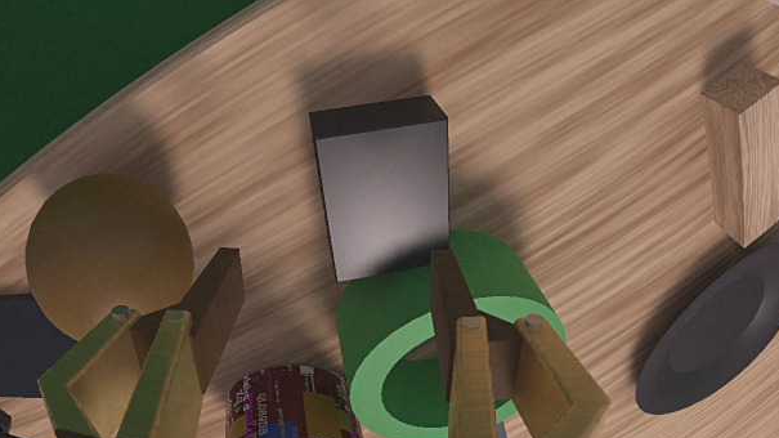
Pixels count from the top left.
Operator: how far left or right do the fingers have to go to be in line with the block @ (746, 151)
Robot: The side offset from the fingertips to the block @ (746, 151) works out to 0.201 m to the right.
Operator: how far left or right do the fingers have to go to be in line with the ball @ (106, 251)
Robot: The side offset from the fingertips to the ball @ (106, 251) works out to 0.073 m to the left.
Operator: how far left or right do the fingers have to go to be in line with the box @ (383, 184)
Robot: The side offset from the fingertips to the box @ (383, 184) works out to 0.015 m to the right.
